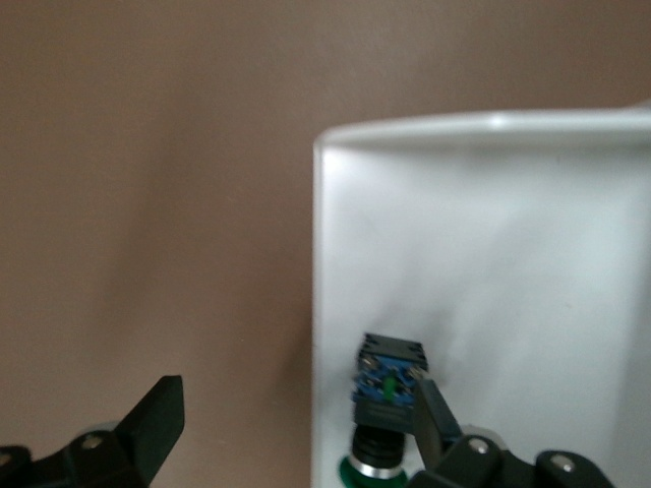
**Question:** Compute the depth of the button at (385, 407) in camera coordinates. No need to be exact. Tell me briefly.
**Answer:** The depth at the button at (385, 407) is 20 cm.

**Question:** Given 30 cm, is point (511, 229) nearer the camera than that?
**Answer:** Yep

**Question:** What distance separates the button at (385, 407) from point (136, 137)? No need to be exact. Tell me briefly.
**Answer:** From the button at (385, 407) to point (136, 137) it is 27 cm.

